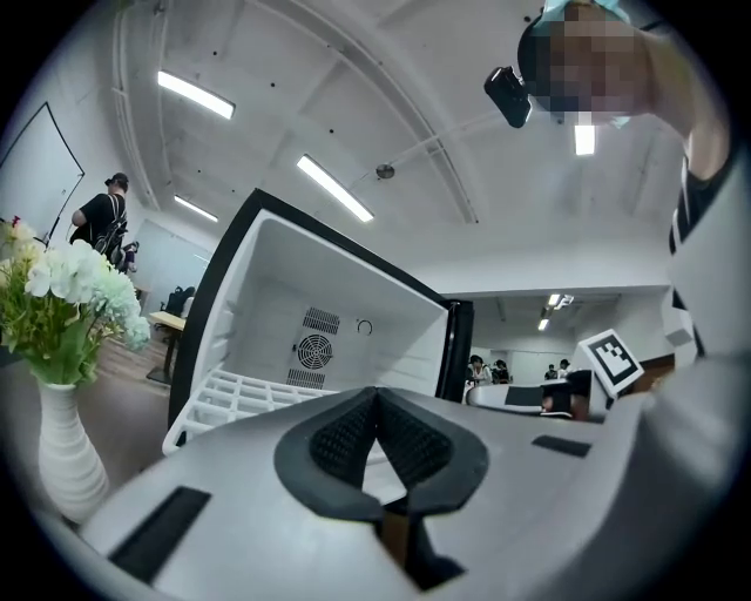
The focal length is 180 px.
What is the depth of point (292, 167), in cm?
257.2
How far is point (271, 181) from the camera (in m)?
2.90
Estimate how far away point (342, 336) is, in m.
0.45
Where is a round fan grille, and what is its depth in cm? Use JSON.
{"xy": [313, 351], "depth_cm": 39.9}
